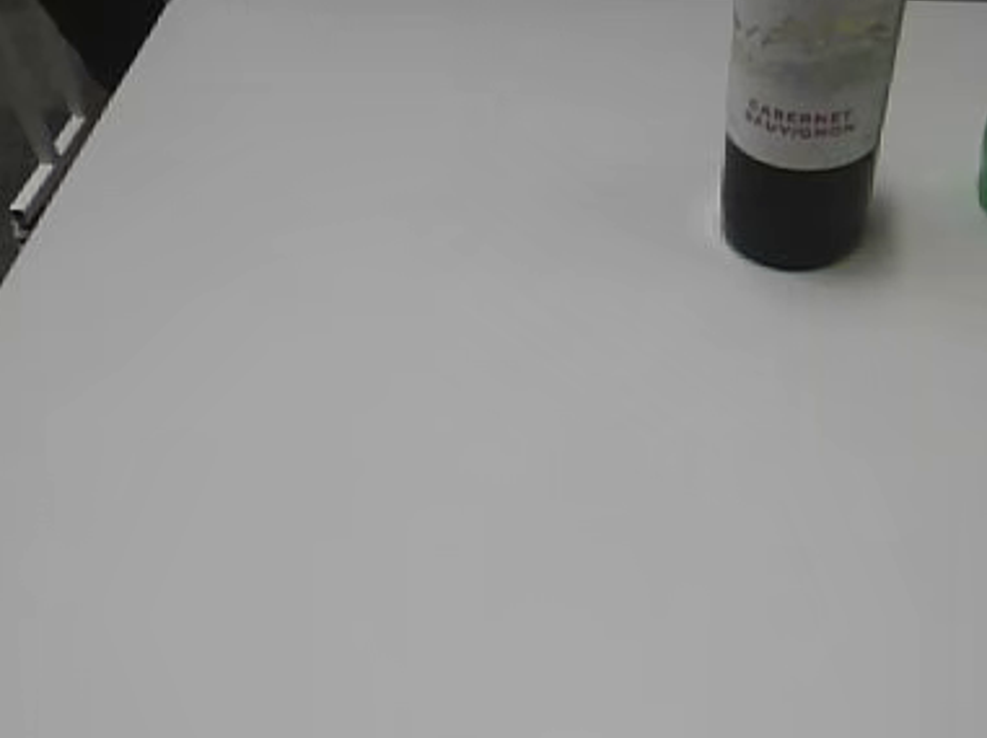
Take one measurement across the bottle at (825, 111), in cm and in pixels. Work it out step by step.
True span ≈ 6.0 cm
Opposite edges: (729, 105), (882, 116)
Span in pixels = √((882 - 729)² + (116 - 105)²) = 153 px
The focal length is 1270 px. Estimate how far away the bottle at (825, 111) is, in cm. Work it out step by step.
Distance from the camera = focal length × true span / span in pixels = 1270 × 6.0 / 153 = 49.8 cm
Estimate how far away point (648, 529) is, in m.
0.46
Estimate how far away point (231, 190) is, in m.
0.60
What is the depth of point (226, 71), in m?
0.67
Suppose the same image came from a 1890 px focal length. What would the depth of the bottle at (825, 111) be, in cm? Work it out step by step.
Distance from the camera = focal length × true span / span in pixels = 1890 × 6.0 / 153 = 74.1 cm
